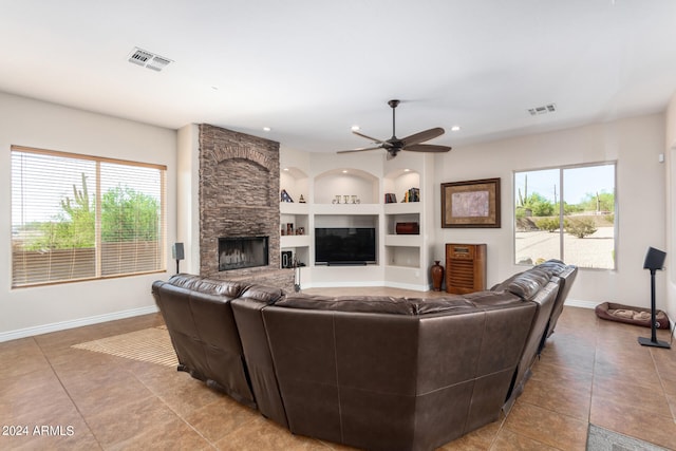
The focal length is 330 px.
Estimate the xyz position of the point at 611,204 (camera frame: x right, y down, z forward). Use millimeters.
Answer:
(4187, -324, 4996)

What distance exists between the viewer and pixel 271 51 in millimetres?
2914

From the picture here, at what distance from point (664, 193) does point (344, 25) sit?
5007 millimetres

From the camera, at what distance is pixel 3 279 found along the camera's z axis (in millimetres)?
3791

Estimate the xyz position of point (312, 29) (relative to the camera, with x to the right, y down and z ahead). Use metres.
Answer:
(-0.20, -1.56, 2.58)

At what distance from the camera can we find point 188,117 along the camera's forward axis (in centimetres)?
470

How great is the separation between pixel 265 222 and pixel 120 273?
7.59 ft

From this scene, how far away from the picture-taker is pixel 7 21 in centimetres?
247

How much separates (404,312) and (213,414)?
1.61 m

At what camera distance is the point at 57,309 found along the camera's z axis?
416 cm

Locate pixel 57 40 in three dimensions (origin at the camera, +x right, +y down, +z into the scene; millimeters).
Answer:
(-2352, -1550, 2732)

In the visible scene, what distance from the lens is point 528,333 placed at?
2.04 m

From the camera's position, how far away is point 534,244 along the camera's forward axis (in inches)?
225

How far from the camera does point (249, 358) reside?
210 cm

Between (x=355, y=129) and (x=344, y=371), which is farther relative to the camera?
(x=355, y=129)

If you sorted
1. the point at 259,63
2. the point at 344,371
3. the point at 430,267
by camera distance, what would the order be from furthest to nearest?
the point at 430,267 > the point at 259,63 > the point at 344,371

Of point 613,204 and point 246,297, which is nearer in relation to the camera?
point 246,297

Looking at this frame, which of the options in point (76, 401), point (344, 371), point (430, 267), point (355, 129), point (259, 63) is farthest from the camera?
point (430, 267)

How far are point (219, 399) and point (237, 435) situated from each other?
51 cm

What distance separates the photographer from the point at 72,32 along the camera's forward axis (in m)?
2.62

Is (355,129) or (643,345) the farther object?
(355,129)

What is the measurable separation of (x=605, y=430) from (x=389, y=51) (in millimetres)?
3231

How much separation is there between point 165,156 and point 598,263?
7032mm
